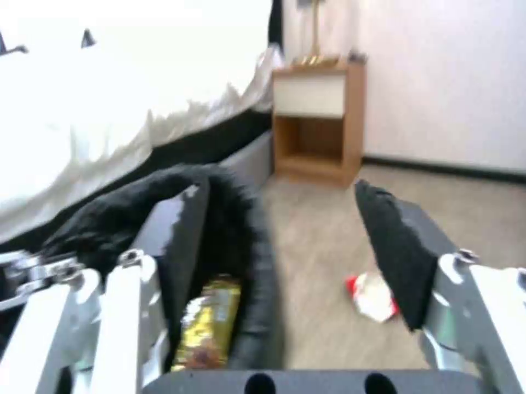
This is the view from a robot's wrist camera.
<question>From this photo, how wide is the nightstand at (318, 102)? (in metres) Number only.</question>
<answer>0.475</answer>
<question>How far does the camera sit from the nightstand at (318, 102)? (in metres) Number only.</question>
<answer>1.257</answer>
